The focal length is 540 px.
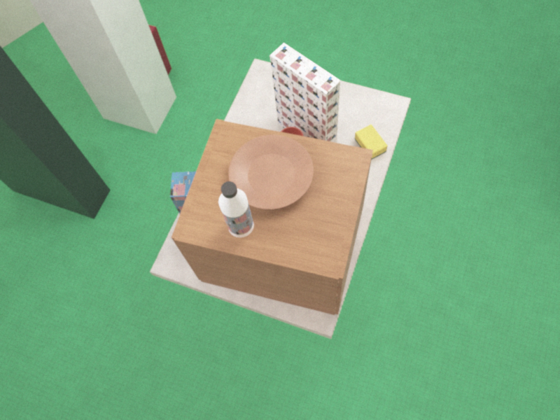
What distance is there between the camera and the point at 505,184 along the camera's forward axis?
2.530m

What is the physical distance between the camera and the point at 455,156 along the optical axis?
2.610 metres

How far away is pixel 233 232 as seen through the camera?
113.6cm

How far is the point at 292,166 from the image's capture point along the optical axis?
47.93 inches

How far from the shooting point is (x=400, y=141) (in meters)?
2.667

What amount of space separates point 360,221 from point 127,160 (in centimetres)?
161.7

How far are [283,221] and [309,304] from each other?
0.286 meters

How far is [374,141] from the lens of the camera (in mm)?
1541

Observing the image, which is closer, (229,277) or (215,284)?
(229,277)

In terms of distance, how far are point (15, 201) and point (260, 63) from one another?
5.282ft

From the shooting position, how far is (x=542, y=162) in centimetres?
256.7

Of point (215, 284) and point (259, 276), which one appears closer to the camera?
point (259, 276)

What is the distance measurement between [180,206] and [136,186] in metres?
1.354

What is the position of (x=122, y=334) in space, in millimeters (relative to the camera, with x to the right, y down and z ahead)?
(-686, 543, 2345)

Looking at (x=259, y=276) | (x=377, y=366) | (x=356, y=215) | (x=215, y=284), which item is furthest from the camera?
(x=377, y=366)

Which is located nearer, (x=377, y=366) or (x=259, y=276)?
(x=259, y=276)

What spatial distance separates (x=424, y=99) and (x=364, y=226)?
1519mm

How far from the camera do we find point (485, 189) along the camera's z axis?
2.526m

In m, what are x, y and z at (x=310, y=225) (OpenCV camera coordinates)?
(0.065, 0.034, 1.158)

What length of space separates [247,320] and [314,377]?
37.3 centimetres

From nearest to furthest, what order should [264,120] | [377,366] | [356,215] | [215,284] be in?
[356,215], [215,284], [264,120], [377,366]

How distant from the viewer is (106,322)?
2.373 metres

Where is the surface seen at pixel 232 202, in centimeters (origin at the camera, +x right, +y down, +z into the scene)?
(-9.0, -1.4, 102.8)
